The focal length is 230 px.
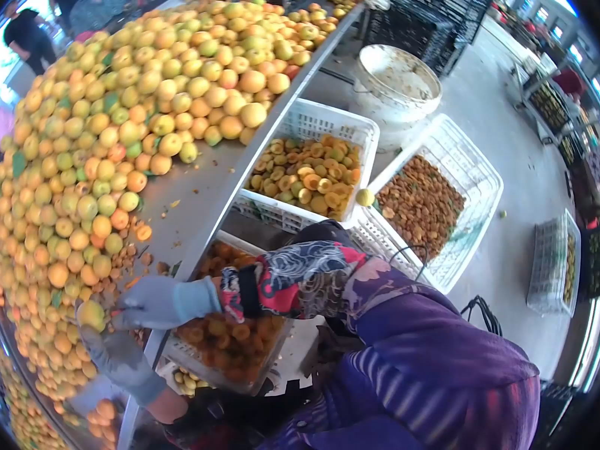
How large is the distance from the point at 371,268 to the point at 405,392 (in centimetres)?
15.6

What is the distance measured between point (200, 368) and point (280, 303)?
0.401 metres

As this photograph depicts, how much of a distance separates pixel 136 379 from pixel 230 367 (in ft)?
1.118

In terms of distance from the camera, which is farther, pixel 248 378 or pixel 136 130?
pixel 248 378

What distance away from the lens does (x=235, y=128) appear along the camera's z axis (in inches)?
15.72

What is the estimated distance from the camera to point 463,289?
2.553ft

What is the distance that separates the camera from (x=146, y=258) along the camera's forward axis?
0.363 meters

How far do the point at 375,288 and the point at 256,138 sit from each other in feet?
1.005

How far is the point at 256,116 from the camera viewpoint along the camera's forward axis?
0.388 meters

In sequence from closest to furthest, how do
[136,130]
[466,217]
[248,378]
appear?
[136,130] < [248,378] < [466,217]

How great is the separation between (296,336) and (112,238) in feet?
2.100

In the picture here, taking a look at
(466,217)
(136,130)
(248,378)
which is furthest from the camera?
(466,217)

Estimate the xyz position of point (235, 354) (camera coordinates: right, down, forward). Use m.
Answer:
(-0.160, 0.335, 0.508)

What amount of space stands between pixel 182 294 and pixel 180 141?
0.309 meters

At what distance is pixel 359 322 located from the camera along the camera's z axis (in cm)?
22.0

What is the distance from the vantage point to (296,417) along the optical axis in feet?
0.710

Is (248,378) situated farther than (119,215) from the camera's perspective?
Yes

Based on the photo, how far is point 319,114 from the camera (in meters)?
0.656

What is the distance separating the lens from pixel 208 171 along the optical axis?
41.9 cm

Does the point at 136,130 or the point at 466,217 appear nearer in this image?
the point at 136,130

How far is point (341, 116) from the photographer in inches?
25.19

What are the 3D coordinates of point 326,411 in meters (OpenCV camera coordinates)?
(0.033, 0.207, 0.193)

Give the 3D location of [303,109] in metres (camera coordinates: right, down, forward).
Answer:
(0.014, -0.358, 0.654)
